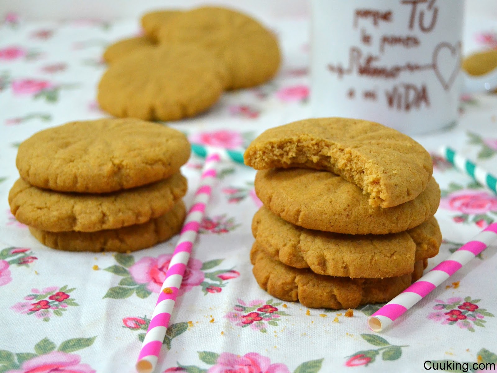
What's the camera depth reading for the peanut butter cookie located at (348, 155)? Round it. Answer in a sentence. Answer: Measured from the camera, the peanut butter cookie located at (348, 155) is 29 cm away.
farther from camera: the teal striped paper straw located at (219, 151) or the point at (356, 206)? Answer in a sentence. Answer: Depth comparison of the teal striped paper straw located at (219, 151) and the point at (356, 206): the farther is the teal striped paper straw located at (219, 151).
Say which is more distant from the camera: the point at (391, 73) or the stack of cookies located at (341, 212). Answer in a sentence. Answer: Of the point at (391, 73) and the stack of cookies located at (341, 212), the one with the larger depth is the point at (391, 73).
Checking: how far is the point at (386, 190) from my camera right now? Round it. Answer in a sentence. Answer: The estimated depth of the point at (386, 190) from the camera is 27 cm.
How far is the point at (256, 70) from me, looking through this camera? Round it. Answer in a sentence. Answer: Seen from the camera, the point at (256, 70) lies at a depth of 50 cm.
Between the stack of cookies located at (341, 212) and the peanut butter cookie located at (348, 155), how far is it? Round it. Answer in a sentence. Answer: The distance from the peanut butter cookie located at (348, 155) to the stack of cookies located at (341, 212) is 2 cm.
